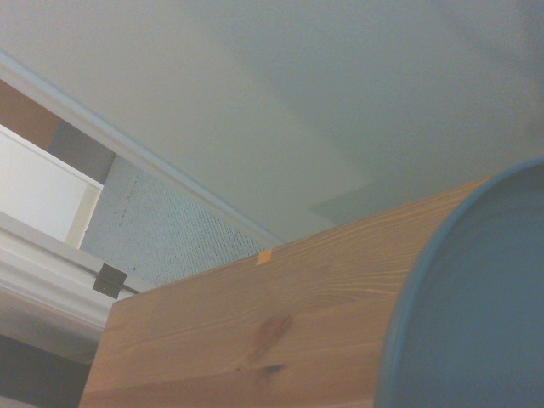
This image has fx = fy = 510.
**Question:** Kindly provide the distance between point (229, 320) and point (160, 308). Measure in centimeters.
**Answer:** about 14.5 cm

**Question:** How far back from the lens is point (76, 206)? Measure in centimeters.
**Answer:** about 309.6 cm

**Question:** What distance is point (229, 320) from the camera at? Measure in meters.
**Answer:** about 0.539 m

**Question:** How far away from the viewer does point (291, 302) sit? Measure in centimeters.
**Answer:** about 48.9 cm

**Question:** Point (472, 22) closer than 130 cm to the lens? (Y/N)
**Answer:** Y

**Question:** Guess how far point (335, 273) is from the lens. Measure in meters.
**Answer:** about 0.469 m

